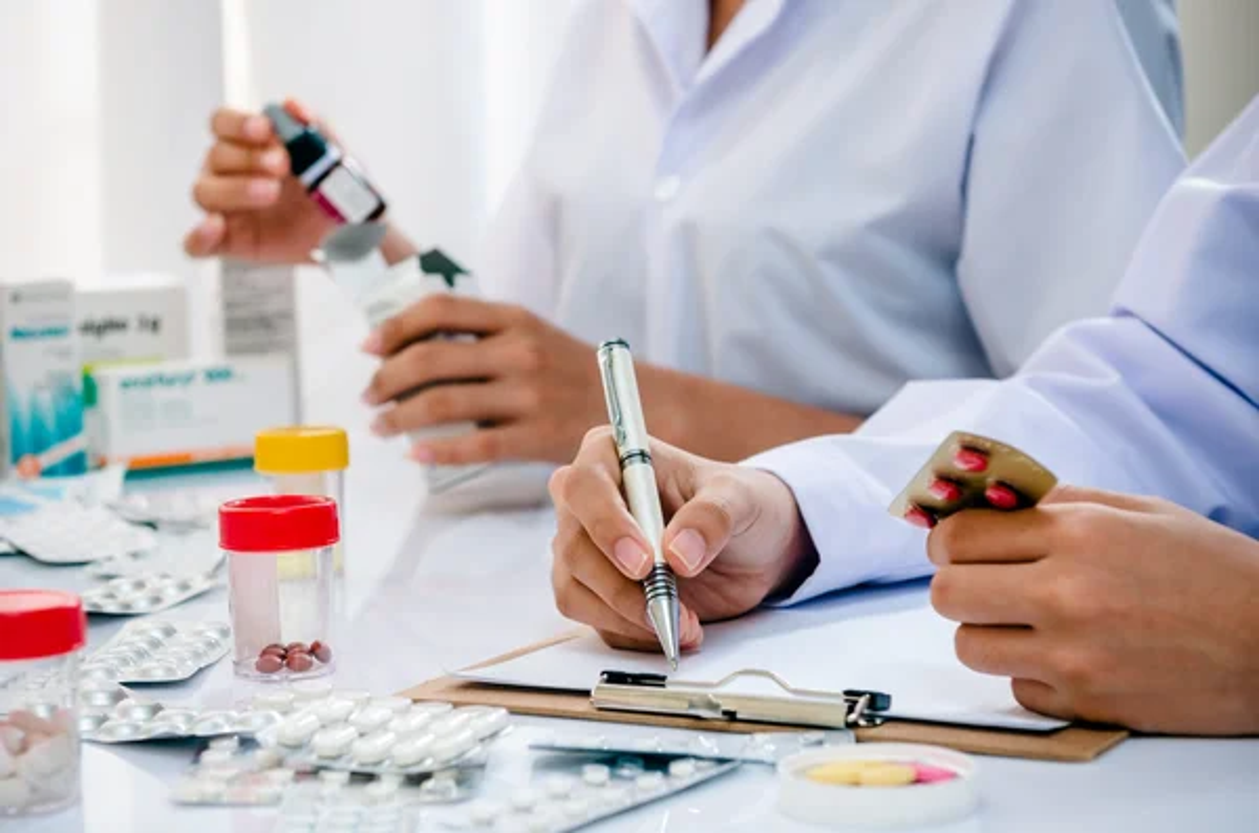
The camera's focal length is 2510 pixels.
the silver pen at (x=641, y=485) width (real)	1.2 cm
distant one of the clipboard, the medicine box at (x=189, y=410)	the medicine box
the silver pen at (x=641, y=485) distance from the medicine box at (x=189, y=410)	67.3 cm
